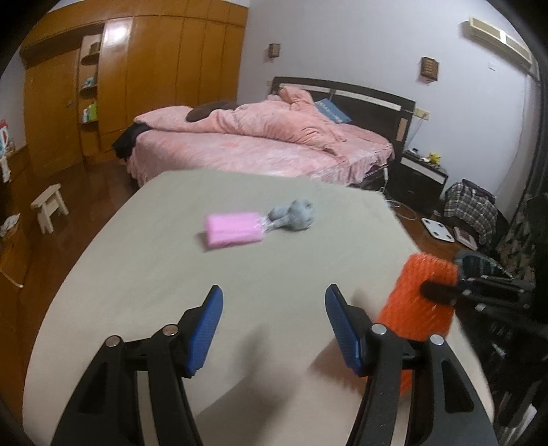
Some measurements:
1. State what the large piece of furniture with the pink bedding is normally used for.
Sleeping or resting.
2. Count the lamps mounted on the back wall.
There are two lamps on the back wall.
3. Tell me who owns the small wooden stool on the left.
Can't tell from the photo.
4. Camera distance of the grey cloth-covered table @ <144, 274>? Measure in cm. No need to be exact. Return JSON.
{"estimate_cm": 22}
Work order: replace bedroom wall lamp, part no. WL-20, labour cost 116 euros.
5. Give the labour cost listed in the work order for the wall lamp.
116 euros.
